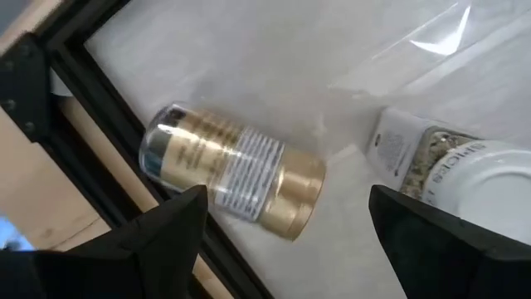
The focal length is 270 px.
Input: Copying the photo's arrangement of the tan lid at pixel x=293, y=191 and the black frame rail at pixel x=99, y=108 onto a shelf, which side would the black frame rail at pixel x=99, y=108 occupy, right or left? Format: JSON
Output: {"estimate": "left"}
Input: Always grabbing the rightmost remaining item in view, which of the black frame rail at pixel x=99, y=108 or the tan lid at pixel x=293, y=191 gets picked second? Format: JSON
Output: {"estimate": "the black frame rail"}
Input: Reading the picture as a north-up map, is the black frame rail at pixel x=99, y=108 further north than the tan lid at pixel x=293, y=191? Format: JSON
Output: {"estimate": "yes"}
